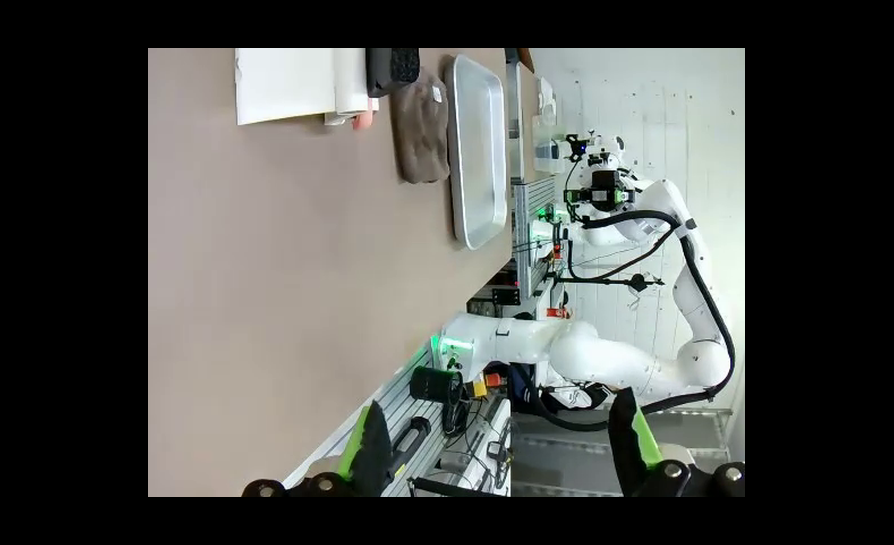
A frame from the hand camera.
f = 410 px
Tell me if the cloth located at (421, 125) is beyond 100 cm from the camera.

Nope

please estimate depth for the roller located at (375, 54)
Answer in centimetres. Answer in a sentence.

Along the camera's viewing axis, the roller located at (375, 54) is 28.2 cm out.

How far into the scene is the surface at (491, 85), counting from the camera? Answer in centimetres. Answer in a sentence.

The photo places the surface at (491, 85) at a depth of 86.3 cm.

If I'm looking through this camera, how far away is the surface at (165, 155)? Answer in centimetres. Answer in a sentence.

The distance from the camera to the surface at (165, 155) is 23.9 cm.

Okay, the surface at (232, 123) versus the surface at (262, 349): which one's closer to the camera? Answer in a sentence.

Comparing the surface at (232, 123) with the surface at (262, 349), the nearer to the camera is the surface at (232, 123).

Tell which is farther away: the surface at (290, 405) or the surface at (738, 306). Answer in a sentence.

Comparing the surface at (738, 306) and the surface at (290, 405), the more distant object is the surface at (738, 306).

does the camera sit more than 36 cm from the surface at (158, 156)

Nope

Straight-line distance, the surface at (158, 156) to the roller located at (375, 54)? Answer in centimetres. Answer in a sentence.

distance from the surface at (158, 156) to the roller located at (375, 54) is roughly 17.7 cm

